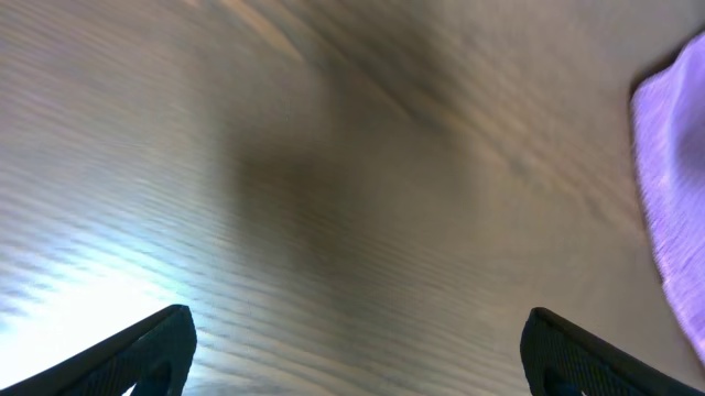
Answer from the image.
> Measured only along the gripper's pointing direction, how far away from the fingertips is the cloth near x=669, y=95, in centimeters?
roughly 25.6 centimeters
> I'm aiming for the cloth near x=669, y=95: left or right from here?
right
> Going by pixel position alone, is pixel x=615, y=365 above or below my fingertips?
below
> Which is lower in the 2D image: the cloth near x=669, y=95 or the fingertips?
the fingertips
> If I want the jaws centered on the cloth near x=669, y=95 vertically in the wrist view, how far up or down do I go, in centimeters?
up 1.6 centimeters
